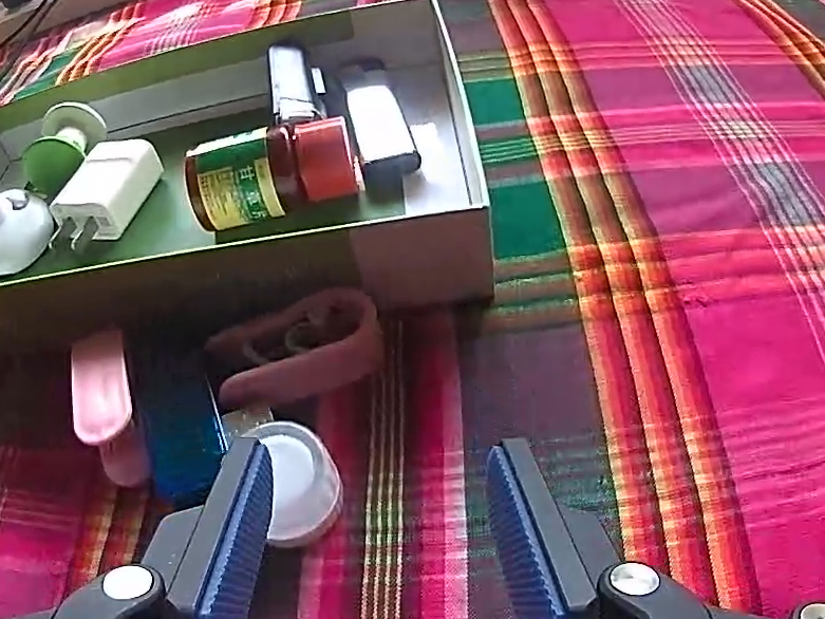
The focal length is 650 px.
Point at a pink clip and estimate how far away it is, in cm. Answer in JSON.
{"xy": [104, 405], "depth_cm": 16.0}
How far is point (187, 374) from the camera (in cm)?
17.4
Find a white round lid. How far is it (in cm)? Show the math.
Position in the image: (303, 481)
Edge pixels: (274, 420), (313, 539)
Size in pixels = sqrt((313 - 274)^2 + (539 - 420)^2) = 125 px
Real size ≈ 3.0 cm
Depth = focal length * real size / size in pixels = 650 * 3.0 / 125 = 15.6 cm
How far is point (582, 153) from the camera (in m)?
0.226
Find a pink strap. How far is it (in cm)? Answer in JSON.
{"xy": [313, 348], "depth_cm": 17.7}
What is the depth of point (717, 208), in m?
0.196
